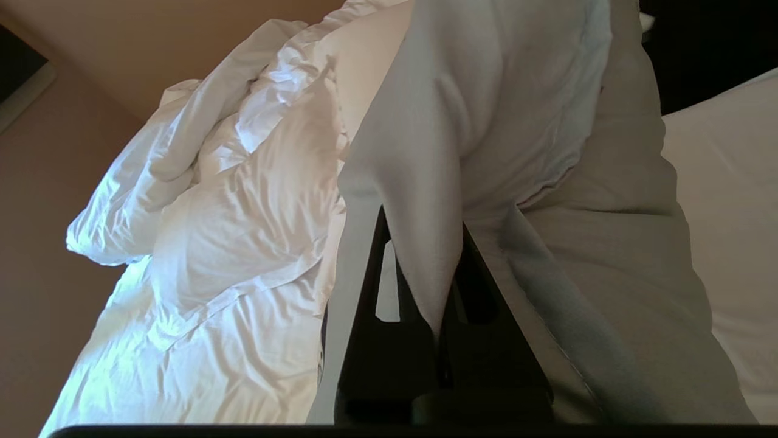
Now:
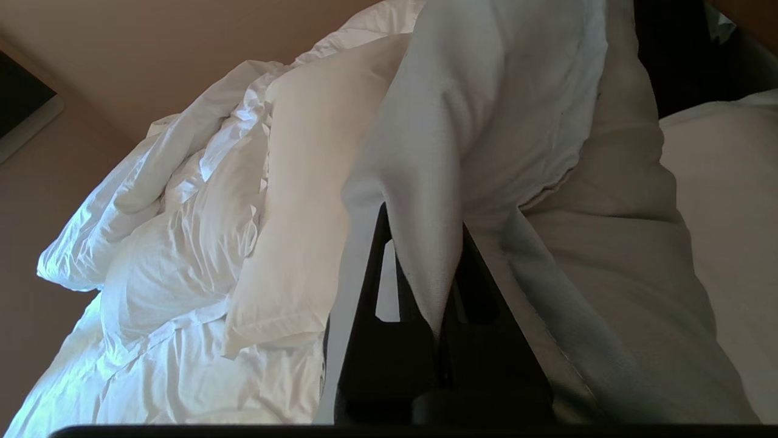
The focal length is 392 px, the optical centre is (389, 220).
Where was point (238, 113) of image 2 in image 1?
[271, 74]
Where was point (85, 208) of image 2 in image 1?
[111, 178]
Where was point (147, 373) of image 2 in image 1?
[214, 340]
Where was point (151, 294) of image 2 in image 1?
[215, 260]
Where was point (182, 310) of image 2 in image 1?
[247, 275]
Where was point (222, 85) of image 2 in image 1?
[250, 45]
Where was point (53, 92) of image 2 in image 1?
[44, 59]
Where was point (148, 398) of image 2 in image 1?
[224, 364]
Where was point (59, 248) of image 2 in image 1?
[89, 220]
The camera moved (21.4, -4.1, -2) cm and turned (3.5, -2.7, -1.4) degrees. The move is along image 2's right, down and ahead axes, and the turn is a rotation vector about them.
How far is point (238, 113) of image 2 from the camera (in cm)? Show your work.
Match in image 1: (271, 74)
Lens distortion: small
Without the rotation = (271, 74) rotated by (-3.5, 2.7, 1.4) degrees = (296, 100)
Disparity in x = 296 − 238 = 58 px
Pixels from centre = 296 − 389 = -93 px
Depth = (focal length × move right − pixels from centre × move ahead) / disparity = (392 × 21.4 − (-93) × (-2)) / 58 = (8388.8 − 186) / 58 = 8202.8 / 58 = 141.4 cm
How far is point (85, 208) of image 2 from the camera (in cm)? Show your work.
Match in image 1: (111, 178)
Lens distortion: small
Without the rotation = (111, 178) rotated by (-3.5, 2.7, 1.4) degrees = (140, 197)
Disparity in x = 140 − 85 = 55 px
Pixels from centre = 140 − 389 = -249 px
Depth = (focal length × move right − pixels from centre × move ahead) / disparity = (392 × 21.4 − (-249) × (-2)) / 55 = (8388.8 − 498) / 55 = 7890.8 / 55 = 143.5 cm
